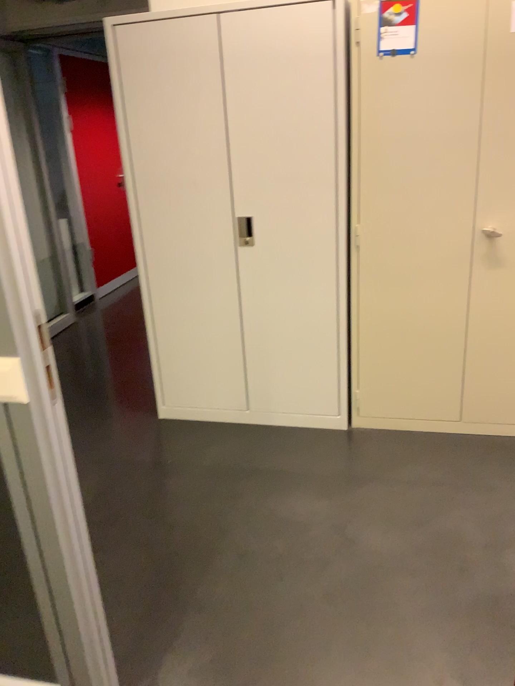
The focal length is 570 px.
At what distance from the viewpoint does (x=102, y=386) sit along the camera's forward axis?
3.46 m

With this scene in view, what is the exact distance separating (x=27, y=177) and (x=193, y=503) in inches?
120

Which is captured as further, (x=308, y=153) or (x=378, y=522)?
(x=308, y=153)

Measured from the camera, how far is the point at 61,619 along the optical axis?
1.41m

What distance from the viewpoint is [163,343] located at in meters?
2.85

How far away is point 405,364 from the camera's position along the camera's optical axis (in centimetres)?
267

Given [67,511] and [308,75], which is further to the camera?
[308,75]

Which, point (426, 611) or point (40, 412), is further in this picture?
point (426, 611)

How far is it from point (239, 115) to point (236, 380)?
1.24m

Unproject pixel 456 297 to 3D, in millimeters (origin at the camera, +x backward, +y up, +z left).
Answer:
(-2512, 167, -875)

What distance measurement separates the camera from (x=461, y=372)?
103 inches

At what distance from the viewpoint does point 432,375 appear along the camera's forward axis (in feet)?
8.73

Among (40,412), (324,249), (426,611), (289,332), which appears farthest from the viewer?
(289,332)

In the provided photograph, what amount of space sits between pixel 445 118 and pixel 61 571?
2.08m

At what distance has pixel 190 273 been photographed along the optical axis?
2734 millimetres

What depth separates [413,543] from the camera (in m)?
2.03

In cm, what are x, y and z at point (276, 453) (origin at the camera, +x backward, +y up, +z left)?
(-266, -55, -9)

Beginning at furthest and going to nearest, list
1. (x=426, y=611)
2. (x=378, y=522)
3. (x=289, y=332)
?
(x=289, y=332)
(x=378, y=522)
(x=426, y=611)

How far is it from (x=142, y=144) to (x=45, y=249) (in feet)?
6.96

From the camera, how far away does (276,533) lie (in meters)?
2.13

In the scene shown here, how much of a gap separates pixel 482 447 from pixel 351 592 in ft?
3.51

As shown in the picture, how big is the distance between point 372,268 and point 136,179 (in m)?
1.15

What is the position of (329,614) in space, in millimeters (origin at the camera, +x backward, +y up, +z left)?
(-1760, -855, -226)
